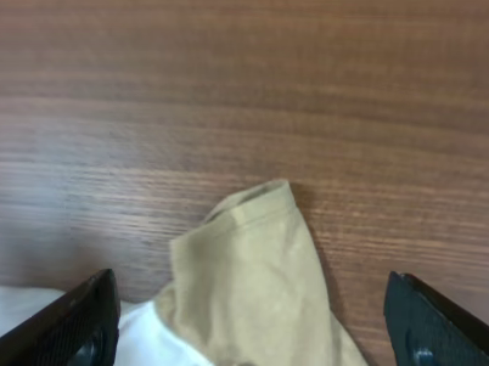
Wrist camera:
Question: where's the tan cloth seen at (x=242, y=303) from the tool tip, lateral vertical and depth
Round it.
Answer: Left by 1 cm, then down by 9 cm, then forward by 8 cm

